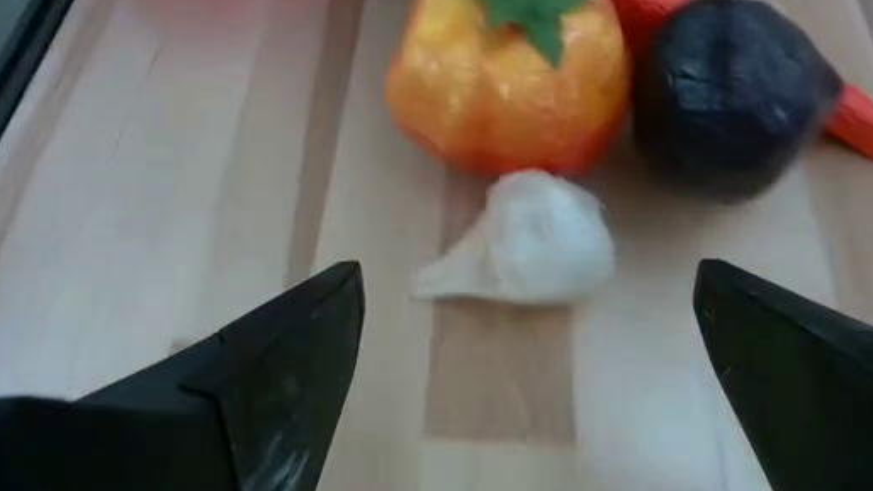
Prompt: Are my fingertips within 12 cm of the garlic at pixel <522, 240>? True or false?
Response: true

